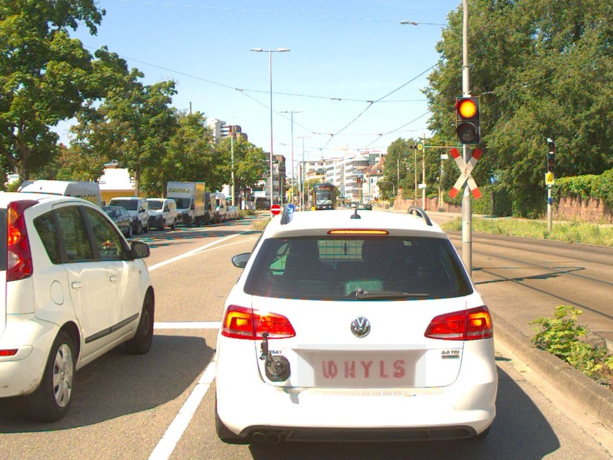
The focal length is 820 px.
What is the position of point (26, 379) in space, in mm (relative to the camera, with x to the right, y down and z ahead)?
(-1797, 916, 5358)

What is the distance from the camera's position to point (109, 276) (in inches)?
271

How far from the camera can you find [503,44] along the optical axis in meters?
54.5

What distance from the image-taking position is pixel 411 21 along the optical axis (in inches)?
808

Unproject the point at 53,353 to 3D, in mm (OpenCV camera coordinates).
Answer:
(-1642, 762, 5411)

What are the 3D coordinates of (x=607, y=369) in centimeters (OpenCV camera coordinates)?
(271, 120, 728)

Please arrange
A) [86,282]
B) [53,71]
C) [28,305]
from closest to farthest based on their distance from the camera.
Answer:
[28,305] → [86,282] → [53,71]

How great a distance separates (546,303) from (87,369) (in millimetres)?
6387

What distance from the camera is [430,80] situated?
5918 centimetres

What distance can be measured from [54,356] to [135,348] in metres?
2.75

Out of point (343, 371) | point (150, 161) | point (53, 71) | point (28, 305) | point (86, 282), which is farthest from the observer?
point (150, 161)

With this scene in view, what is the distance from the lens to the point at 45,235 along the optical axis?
6.67 meters

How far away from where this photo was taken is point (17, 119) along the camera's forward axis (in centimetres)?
3319

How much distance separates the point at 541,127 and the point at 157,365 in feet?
152

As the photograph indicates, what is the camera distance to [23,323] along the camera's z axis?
5377mm

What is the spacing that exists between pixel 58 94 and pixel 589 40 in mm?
31677

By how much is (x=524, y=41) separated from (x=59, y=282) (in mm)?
53765

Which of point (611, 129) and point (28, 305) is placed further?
point (611, 129)

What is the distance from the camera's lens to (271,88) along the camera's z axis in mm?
48761

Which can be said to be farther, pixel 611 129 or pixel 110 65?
pixel 611 129

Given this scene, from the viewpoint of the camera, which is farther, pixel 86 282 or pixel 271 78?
pixel 271 78

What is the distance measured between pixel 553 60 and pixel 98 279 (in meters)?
47.3

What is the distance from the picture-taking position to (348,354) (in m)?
4.46
